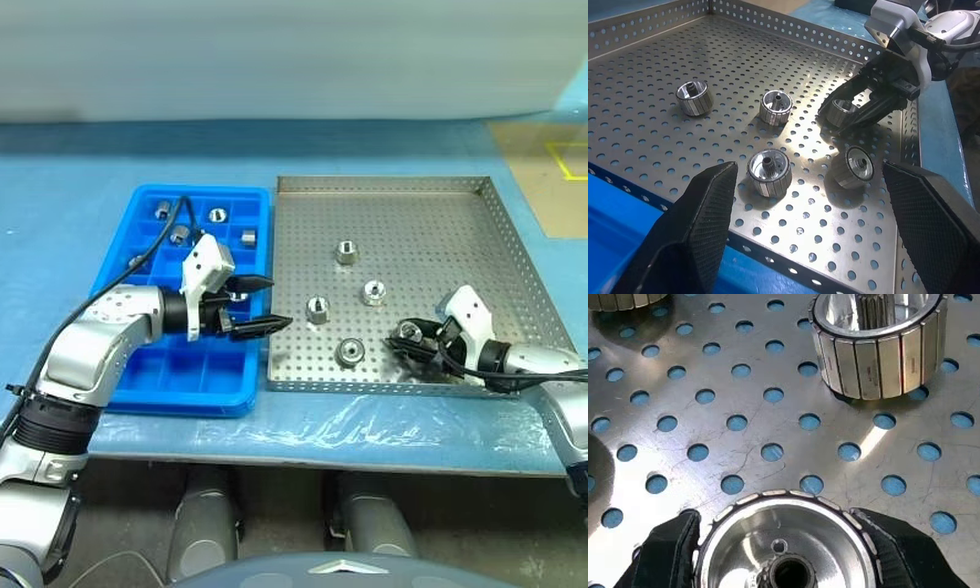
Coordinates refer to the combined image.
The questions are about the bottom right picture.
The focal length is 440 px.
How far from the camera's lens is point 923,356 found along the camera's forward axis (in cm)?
12.2

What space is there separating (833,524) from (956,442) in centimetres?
5.4

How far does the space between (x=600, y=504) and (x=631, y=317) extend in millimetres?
83

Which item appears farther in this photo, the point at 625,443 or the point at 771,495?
the point at 625,443

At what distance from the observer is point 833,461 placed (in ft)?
0.400

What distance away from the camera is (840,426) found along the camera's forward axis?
0.129 metres

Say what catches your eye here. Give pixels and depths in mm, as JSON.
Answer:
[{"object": "metal roller", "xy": [787, 585], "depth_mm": 86}]

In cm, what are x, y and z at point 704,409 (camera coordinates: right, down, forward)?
(-2.5, -1.0, 13.4)

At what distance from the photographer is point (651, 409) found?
135 mm

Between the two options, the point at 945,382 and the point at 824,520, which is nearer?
the point at 824,520

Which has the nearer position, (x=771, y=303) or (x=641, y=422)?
(x=641, y=422)

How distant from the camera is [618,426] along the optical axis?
131 mm

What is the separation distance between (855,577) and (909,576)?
0.039 feet

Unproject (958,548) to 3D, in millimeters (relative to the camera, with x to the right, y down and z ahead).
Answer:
(41, 26, 107)

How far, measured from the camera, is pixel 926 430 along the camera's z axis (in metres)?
0.128

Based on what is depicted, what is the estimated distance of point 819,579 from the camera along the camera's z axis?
0.280 ft

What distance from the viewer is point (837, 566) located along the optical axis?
8.7cm

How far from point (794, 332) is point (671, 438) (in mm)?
58
